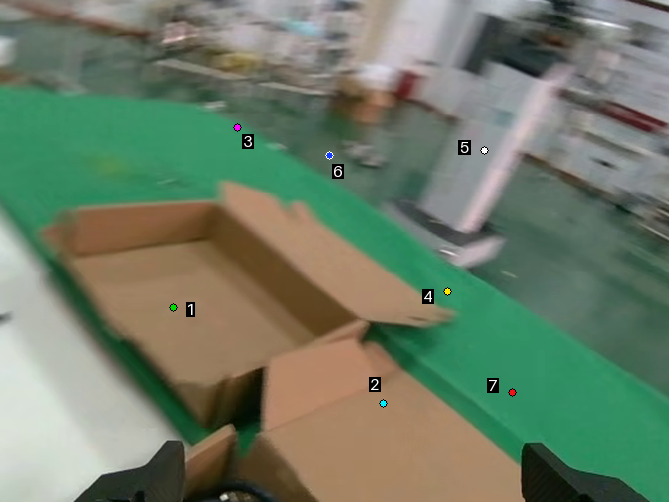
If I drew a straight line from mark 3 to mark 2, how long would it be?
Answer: 765 mm
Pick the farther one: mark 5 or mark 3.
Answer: Mark 5
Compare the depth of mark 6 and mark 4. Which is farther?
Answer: Mark 6
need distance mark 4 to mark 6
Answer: 3373 mm
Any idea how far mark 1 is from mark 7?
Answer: 389 mm
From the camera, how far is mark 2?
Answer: 440 mm
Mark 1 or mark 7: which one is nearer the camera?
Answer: Mark 1
